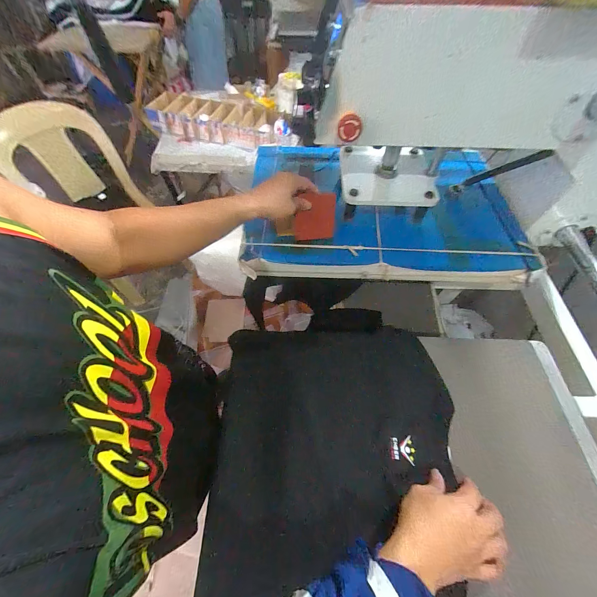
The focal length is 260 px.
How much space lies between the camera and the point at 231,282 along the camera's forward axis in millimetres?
1386

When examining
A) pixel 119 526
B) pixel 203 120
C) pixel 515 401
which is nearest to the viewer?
pixel 119 526

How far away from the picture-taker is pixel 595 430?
536 millimetres

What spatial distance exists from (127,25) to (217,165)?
6.115ft

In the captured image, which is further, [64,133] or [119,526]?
[64,133]

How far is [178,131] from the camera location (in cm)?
112.9

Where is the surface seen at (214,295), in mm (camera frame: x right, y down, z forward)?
(-521, -19, 1615)

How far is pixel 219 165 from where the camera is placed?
1029 millimetres

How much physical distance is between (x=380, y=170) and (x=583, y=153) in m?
0.326

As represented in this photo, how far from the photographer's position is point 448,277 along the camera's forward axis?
538 mm

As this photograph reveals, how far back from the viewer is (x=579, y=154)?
439mm

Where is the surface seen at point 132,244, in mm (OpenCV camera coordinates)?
(-236, -77, 372)

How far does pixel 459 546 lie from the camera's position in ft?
0.919

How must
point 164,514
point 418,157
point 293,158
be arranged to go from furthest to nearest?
point 293,158
point 418,157
point 164,514

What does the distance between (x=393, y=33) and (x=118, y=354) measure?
1.562ft

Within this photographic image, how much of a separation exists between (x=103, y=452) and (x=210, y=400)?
31.2 cm

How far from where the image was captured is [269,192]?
0.413 m

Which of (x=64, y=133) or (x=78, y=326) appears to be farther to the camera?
(x=64, y=133)

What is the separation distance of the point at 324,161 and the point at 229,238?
81.9 centimetres

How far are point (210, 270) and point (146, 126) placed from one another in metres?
1.763

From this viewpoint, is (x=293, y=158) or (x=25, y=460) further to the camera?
(x=293, y=158)

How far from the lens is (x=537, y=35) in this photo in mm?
306

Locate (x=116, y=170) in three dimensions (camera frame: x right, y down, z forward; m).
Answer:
(-0.978, -0.685, 1.403)
